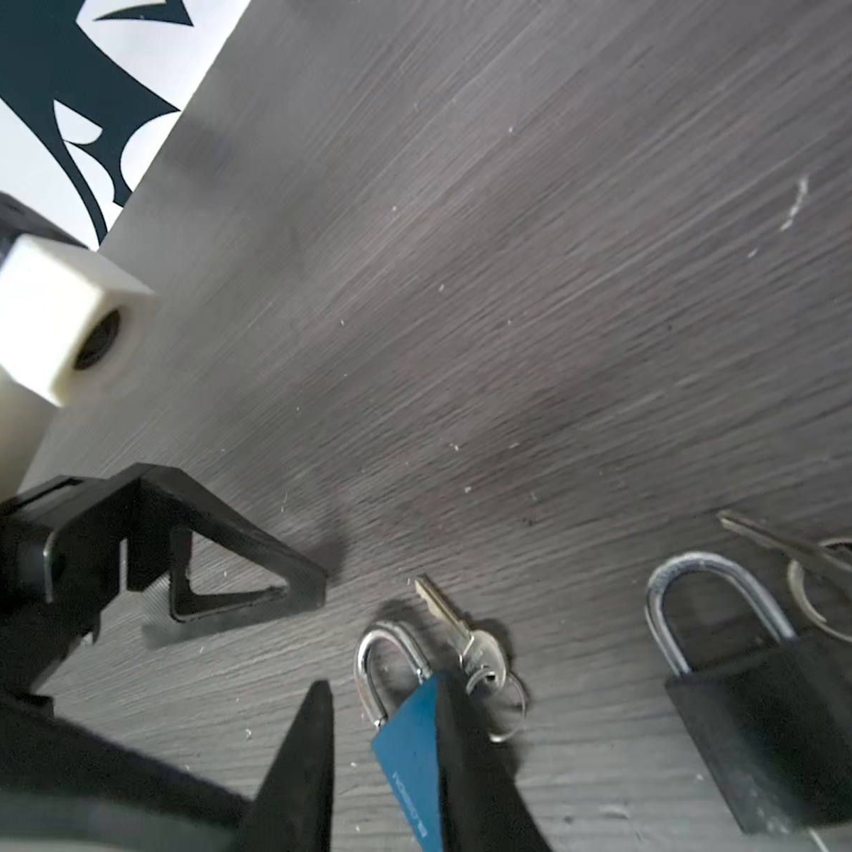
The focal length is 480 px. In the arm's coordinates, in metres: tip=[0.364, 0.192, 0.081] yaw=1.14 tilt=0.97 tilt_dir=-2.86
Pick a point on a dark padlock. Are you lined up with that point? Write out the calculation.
Dark padlock: pixel (803, 761)
Where the gripper would land if it went straight down: (536, 648)
Gap right in the image ≈ 0.059 m
Gap up in the image ≈ -0.010 m
Image right, in the arm's axes = (cos(yaw), sin(yaw)) = (cos(1.14), sin(1.14)) = (0.418, 0.909)
Image up, in the arm's axes = (-sin(yaw), cos(yaw)) = (-0.909, 0.418)
Move = gap right × image right + gap up × image up = 0.059 × (0.418, 0.909) + (-0.010) × (-0.909, 0.418) = (0.034, 0.049) m
Goal = tip + move = (0.364, 0.192) + (0.034, 0.049) = (0.398, 0.241) m
Distance to move = √(0.034² + 0.049²) = 0.060 m
Lined up (within 0.02 m)? 0.060 ≥ 0.02, so no
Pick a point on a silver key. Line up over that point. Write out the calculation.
Silver key: pixel (481, 652)
Where the gripper would land if it went straight down: (536, 648)
Gap right in the image ≈ -0.018 m
Gap up in the image ≈ -0.003 m
Image right, in the arm's axes = (cos(yaw), sin(yaw)) = (cos(1.14), sin(1.14)) = (0.418, 0.909)
Image up, in the arm's axes = (-sin(yaw), cos(yaw)) = (-0.909, 0.418)
Move = gap right × image right + gap up × image up = -0.018 × (0.418, 0.909) + (-0.003) × (-0.909, 0.418) = (-0.005, -0.018) m
Goal = tip + move = (0.364, 0.192) + (-0.005, -0.018) = (0.359, 0.174) m
Distance to move = √((-0.005)² + (-0.018)²) = 0.019 m
Lined up to begin with (within 0.02 m)? 0.019 < 0.02, so yes
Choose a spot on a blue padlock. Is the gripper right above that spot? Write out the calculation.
Blue padlock: pixel (405, 740)
Where the gripper would land if it went straight down: (536, 648)
Gap right in the image ≈ -0.039 m
Gap up in the image ≈ -0.028 m
Image right, in the arm's axes = (cos(yaw), sin(yaw)) = (cos(1.14), sin(1.14)) = (0.418, 0.909)
Image up, in the arm's axes = (-sin(yaw), cos(yaw)) = (-0.909, 0.418)
Move = gap right × image right + gap up × image up = -0.039 × (0.418, 0.909) + (-0.028) × (-0.909, 0.418) = (0.009, -0.047) m
Goal = tip + move = (0.364, 0.192) + (0.009, -0.047) = (0.373, 0.145) m
Distance to move = √(0.009² + (-0.047)²) = 0.048 m
Lined up (within 0.02 m)? 0.048 ≥ 0.02, so no
